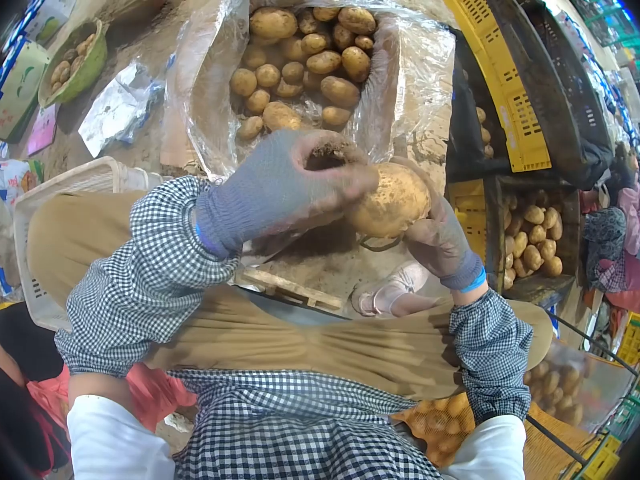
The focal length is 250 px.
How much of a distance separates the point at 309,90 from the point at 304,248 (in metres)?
0.437

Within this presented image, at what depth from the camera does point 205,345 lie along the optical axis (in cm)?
27.5

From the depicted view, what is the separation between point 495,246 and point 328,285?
0.470 metres

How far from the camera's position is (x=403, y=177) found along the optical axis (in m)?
0.200

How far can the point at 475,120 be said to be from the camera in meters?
0.437

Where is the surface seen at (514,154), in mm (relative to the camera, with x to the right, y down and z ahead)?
(475, -206, 434)

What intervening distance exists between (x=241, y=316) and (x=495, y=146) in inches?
31.31

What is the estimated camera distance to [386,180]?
19.4 cm

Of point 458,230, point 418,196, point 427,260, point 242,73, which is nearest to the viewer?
point 418,196

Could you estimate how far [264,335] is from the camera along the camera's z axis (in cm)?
33.6

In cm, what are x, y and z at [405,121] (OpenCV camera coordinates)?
(15.3, -21.1, 38.3)

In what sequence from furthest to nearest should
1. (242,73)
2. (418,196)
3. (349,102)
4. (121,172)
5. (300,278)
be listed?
(300,278) → (349,102) → (242,73) → (121,172) → (418,196)

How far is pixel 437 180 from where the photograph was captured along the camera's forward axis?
417 mm

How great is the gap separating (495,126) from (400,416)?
956 millimetres

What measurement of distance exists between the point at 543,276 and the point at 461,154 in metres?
0.721

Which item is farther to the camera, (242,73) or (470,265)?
(242,73)

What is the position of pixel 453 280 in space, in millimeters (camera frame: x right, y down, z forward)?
(161, 49, 266)

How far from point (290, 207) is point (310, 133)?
6.7 cm

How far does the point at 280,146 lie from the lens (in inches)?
6.48

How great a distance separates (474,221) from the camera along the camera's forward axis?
2.015 ft

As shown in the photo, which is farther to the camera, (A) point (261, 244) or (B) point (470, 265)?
(A) point (261, 244)

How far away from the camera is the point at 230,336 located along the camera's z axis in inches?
11.90

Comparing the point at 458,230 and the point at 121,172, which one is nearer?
the point at 458,230
